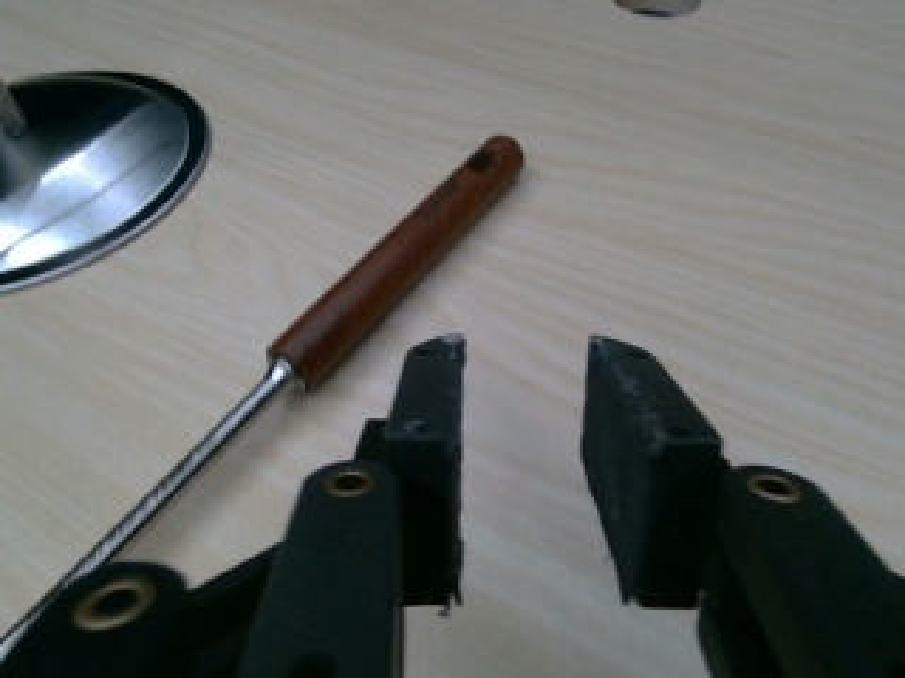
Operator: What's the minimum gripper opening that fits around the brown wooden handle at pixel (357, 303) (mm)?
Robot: ~15 millimeters.
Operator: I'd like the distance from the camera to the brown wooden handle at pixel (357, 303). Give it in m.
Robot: ~0.187 meters.
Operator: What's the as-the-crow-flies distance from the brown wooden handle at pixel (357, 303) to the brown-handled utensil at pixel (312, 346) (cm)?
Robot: ~2.0 centimeters.
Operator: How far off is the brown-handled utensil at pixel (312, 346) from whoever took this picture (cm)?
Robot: ~17.6 centimeters.
